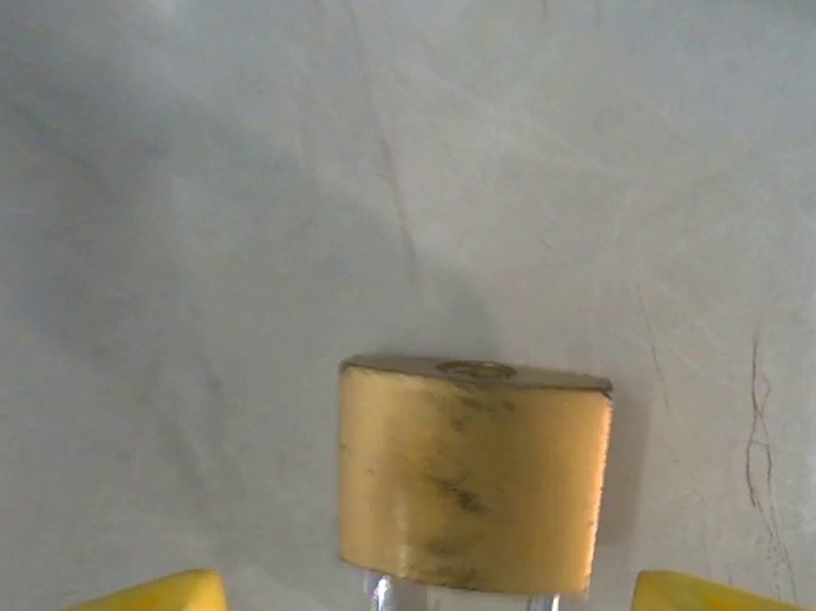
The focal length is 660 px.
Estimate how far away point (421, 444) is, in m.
0.112
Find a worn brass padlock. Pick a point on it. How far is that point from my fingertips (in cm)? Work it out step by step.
Where the fingertips would meet: pixel (429, 609), depth ≈ 9.3 cm
Worn brass padlock: pixel (472, 464), depth ≈ 11.1 cm
Forward = object depth - fingertip depth = 11.1 - 9.3 = 1.8 cm
Right of the fingertips ≈ 0.7 cm
Down from the fingertips ≈ -1.8 cm
Distance = sqrt(forward^2 + right^2 + down^2) = sqrt(1.8^2 + 0.7^2 + (-1.8)^2) = 2.6 cm
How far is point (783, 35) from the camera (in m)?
0.105
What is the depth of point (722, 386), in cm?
11.9
